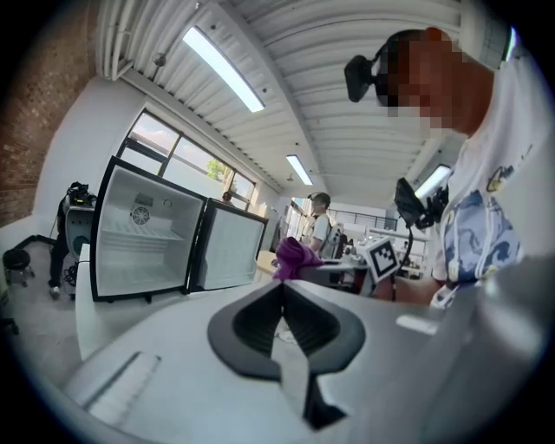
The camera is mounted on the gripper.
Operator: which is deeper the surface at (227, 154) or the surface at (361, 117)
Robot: The more distant is the surface at (227, 154).
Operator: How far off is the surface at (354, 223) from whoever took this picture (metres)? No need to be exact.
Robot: Maybe 3.5 m.
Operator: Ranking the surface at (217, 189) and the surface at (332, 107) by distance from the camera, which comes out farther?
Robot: The more distant is the surface at (217, 189).
